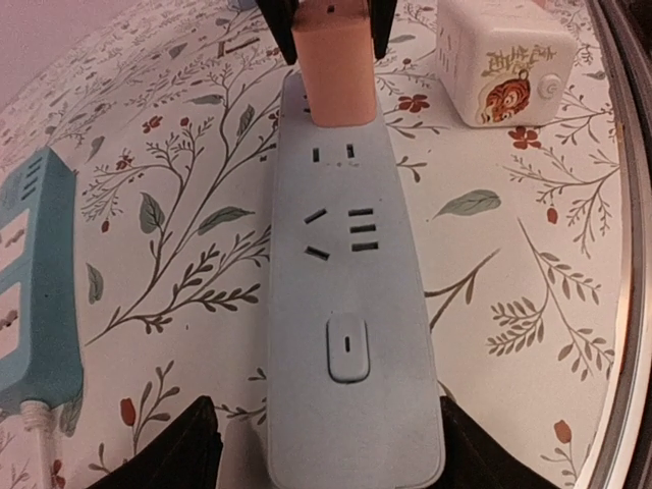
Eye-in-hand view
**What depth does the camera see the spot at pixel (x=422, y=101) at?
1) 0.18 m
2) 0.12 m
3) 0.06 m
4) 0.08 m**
1) 0.18 m

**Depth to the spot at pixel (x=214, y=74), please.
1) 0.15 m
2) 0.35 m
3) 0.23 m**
3) 0.23 m

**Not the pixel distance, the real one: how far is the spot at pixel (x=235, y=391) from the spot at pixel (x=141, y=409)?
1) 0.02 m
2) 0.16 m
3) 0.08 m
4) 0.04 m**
4) 0.04 m

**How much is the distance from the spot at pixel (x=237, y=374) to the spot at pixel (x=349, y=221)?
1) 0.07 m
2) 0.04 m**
1) 0.07 m

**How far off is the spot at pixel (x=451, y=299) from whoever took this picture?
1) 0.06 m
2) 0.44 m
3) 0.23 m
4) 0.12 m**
4) 0.12 m

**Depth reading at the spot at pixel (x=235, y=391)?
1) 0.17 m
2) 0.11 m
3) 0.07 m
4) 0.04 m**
2) 0.11 m

